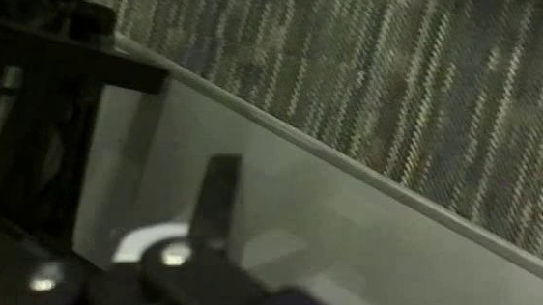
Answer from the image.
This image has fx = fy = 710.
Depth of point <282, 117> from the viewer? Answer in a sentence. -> The camera sees point <282, 117> at a depth of 1.227 m.
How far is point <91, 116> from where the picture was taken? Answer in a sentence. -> The camera is separated from point <91, 116> by 1.327 m.
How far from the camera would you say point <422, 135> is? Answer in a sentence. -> The distance from the camera to point <422, 135> is 1.131 m.
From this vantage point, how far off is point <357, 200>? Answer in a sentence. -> From where the picture was taken, point <357, 200> is about 1.170 m away.
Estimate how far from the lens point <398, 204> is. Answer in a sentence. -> Point <398, 204> has a depth from the camera of 1.143 m.
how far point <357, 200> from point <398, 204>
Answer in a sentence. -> A straight line from point <357, 200> to point <398, 204> would be 0.068 m long.
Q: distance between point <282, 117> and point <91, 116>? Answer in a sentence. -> As the crow flies, point <282, 117> to point <91, 116> is 0.365 m.
